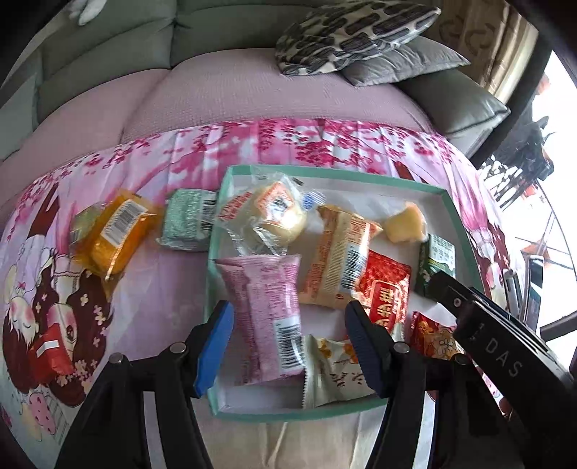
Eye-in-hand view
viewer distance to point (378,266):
203 millimeters.
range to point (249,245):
173 millimeters.
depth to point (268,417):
127 millimeters.
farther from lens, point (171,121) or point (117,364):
Point (171,121).
